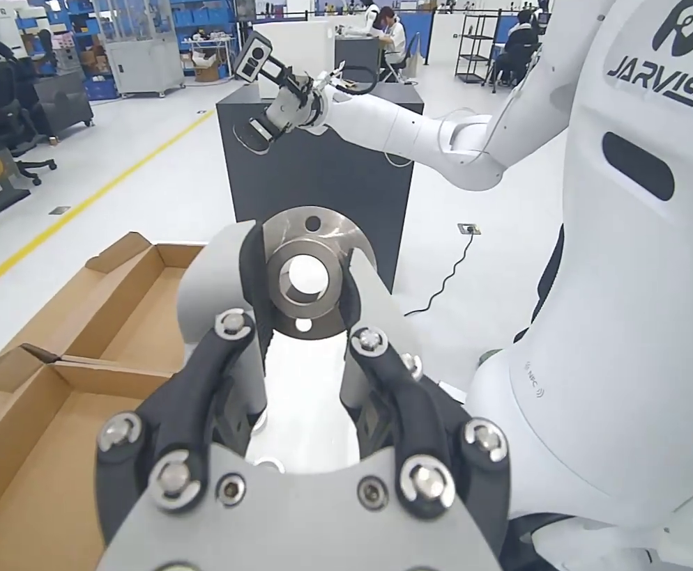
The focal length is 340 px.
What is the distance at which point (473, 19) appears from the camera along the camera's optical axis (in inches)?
205.51

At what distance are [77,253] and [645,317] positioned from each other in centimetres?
248.3

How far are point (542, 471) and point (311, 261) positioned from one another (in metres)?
0.357

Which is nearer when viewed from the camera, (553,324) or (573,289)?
(573,289)

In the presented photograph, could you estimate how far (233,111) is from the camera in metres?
1.119

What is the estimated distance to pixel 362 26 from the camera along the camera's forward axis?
384.5cm

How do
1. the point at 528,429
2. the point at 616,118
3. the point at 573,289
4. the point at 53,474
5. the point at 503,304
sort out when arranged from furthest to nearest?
1. the point at 503,304
2. the point at 53,474
3. the point at 528,429
4. the point at 573,289
5. the point at 616,118

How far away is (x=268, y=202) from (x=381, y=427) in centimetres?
138.5

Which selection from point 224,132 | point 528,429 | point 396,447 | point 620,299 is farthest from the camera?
point 224,132

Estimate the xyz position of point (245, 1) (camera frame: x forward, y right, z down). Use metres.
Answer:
(4.952, -1.654, -4.813)

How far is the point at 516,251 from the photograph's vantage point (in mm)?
2066

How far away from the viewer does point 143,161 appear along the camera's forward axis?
296.1 centimetres

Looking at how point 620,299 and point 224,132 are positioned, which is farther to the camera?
point 224,132

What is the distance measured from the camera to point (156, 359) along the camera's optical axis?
55.3 cm

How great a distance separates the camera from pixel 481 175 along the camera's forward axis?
1.972 ft

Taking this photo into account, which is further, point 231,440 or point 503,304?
point 503,304

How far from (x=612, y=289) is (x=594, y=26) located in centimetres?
25.8

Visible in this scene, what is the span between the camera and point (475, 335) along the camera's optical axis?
1560 millimetres

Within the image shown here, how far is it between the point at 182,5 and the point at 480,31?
4.760 meters

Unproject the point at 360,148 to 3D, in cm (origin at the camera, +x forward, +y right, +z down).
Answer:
(120.2, 5.2, -50.1)

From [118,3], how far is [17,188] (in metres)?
3.756

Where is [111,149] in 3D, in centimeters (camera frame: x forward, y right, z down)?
(317.3, -254.5, -147.8)

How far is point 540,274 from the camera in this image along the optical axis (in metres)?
1.911
